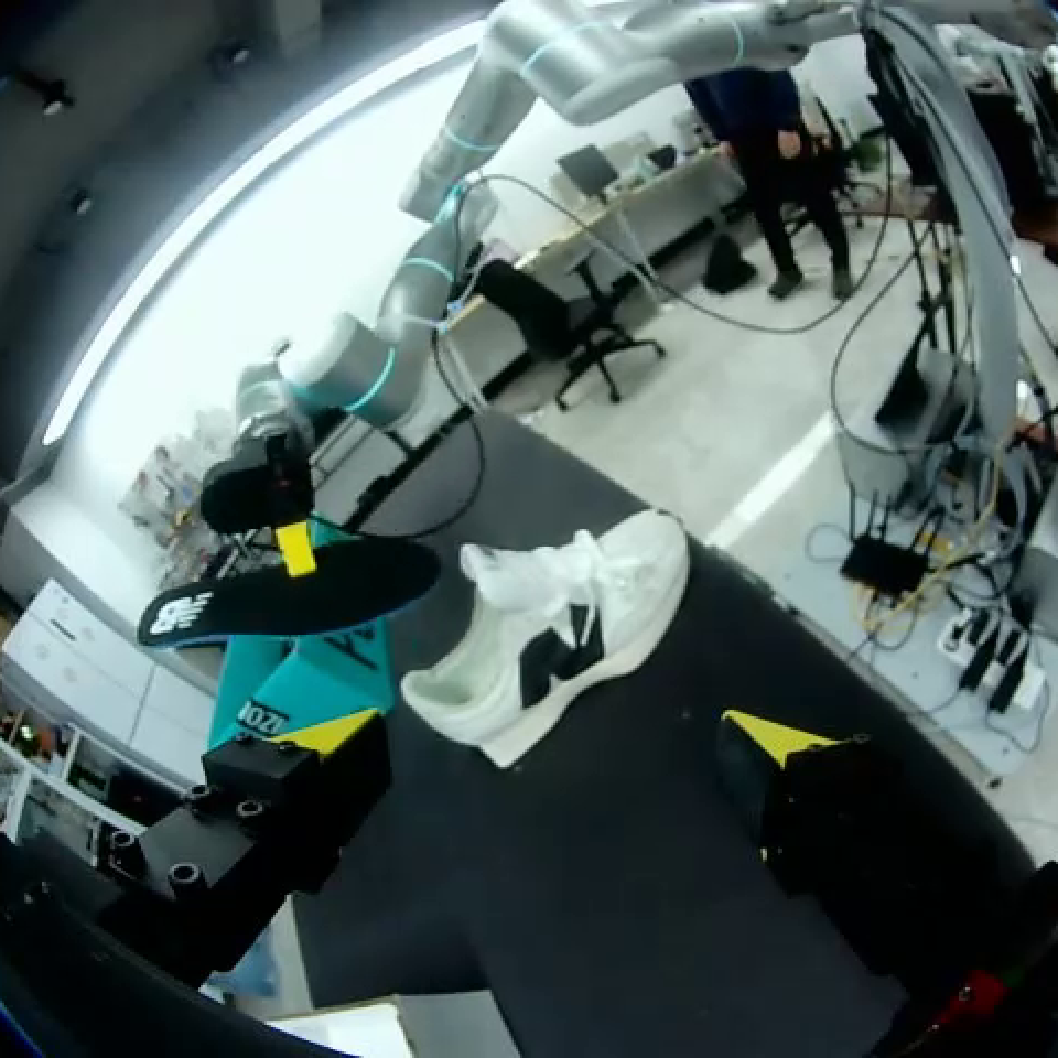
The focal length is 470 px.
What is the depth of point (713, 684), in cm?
34.5
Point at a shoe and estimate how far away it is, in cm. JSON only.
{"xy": [569, 618], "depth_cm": 38.1}
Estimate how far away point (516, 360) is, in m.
3.329
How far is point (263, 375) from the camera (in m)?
0.465
